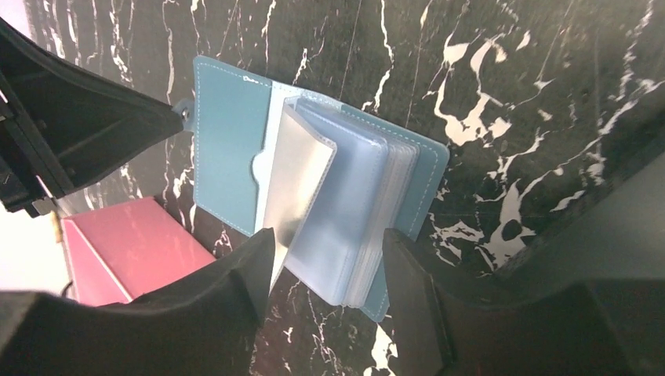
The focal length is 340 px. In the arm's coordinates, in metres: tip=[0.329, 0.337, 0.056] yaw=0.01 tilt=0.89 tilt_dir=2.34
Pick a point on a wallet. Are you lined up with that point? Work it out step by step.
Wallet: at (314, 171)
Spot straight below the gripper: (331, 224)
Error right in the image ~ 0.001 m
Error up in the image ~ 0.027 m
Image right, in the arm's axes = (cos(yaw), sin(yaw)) = (cos(0.01), sin(0.01)) = (1.000, 0.010)
Image up, in the arm's axes = (-sin(yaw), cos(yaw)) = (-0.010, 1.000)
Move = error right * image right + error up * image up = 0.001 * (1.000, 0.010) + 0.027 * (-0.010, 1.000) = (0.001, 0.027) m
New position = tip + move = (0.329, 0.337) + (0.001, 0.027) = (0.330, 0.364) m
Length of the move = sqrt(0.001**2 + 0.027**2) = 0.027 m
Lined up (within 0.02 m)? 0.027 >= 0.02, so no
